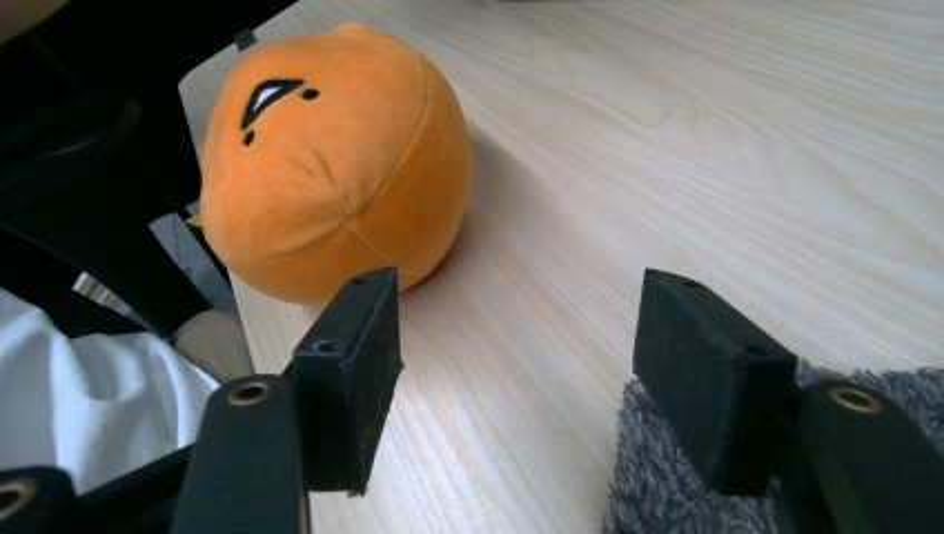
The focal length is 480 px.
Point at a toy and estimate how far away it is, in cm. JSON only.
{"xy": [335, 156], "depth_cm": 16.2}
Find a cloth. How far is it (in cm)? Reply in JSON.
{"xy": [680, 490], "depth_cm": 13.3}
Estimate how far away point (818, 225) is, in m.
0.183
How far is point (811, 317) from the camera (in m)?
0.166
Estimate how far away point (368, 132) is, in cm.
16.5
